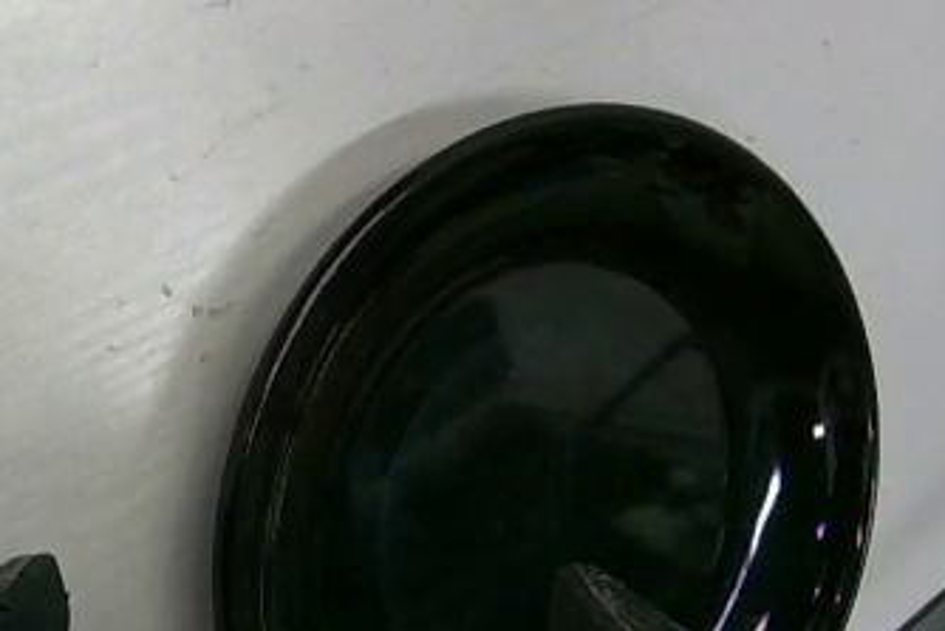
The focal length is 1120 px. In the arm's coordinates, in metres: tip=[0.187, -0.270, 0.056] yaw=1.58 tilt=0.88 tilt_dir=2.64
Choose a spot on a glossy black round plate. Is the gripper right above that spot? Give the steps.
Glossy black round plate: pixel (578, 346)
Spot straight below the gripper: (217, 549)
Gap right in the picture ≈ 0.074 m
Gap up in the picture ≈ 0.030 m
Picture right, in the arm's axes = (cos(yaw), sin(yaw)) = (cos(1.58), sin(1.58)) = (-0.009, 1.000)
Picture up, in the arm's axes = (-sin(yaw), cos(yaw)) = (-1.000, -0.009)
Move = gap right * picture right + gap up * picture up = 0.074 * (-0.009, 1.000) + 0.030 * (-1.000, -0.009) = (-0.031, 0.074) m
Goal = tip + move = (0.187, -0.270) + (-0.031, 0.074) = (0.156, -0.196) m
Length of the move = sqrt((-0.031)^2 + 0.074^2) = 0.080 m
Lined up (within 0.02 m)? 0.080 >= 0.02, so no
